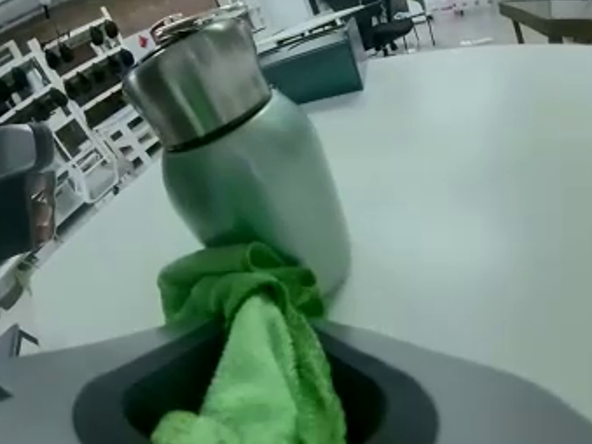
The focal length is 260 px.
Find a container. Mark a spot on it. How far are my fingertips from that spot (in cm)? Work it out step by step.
Where the fingertips would meet: at (245, 310), depth ≈ 10.7 cm
Container: at (250, 168), depth ≈ 9.2 cm
Ahead = object depth − fingertip depth = 9.2 − 10.7 = -1.5 cm
Right of the fingertips ≈ 0.3 cm
Down from the fingertips ≈ -5.9 cm
Straight-line distance = √(ahead² + right² + down²) = √((-1.5)² + 0.3² + (-5.9)²) = 6.1 cm
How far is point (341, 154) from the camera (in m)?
0.237
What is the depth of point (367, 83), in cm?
34.8
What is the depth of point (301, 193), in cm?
10.4
